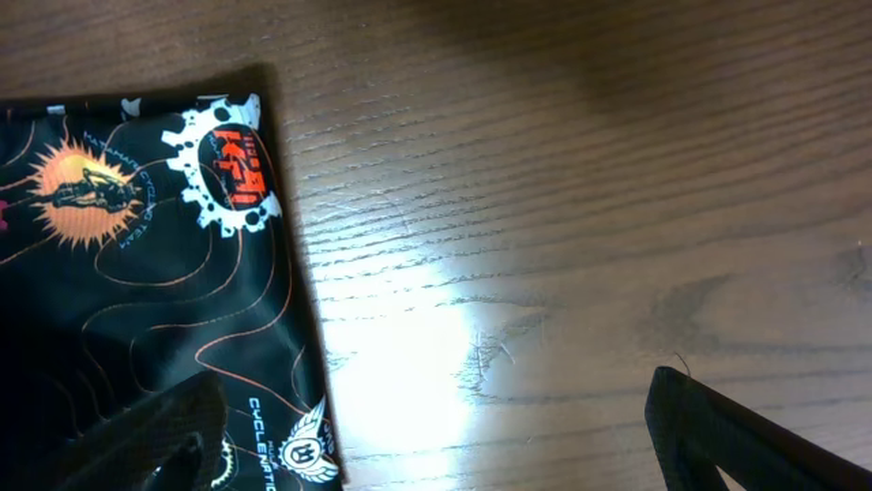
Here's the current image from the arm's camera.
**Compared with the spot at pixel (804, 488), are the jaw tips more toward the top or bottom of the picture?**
top

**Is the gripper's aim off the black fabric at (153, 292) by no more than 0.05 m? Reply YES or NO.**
NO

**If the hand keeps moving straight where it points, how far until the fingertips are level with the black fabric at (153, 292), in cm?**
6.8 cm

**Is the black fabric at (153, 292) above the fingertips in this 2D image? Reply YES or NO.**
YES

